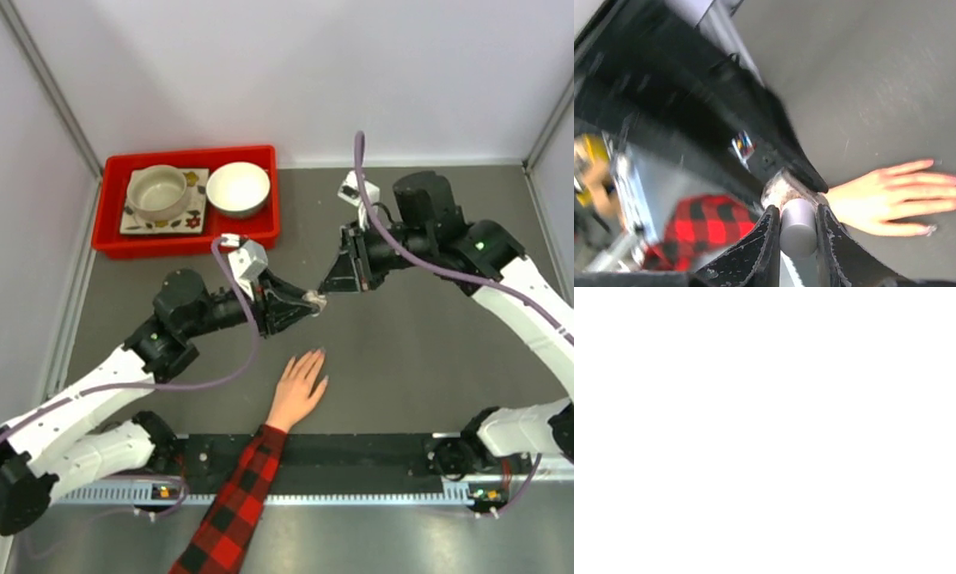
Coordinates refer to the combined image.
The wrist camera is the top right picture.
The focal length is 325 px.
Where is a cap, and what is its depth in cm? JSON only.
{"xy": [797, 226], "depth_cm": 12.4}
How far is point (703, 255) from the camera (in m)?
0.662
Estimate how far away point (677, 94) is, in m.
0.172
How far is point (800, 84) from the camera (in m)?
0.551
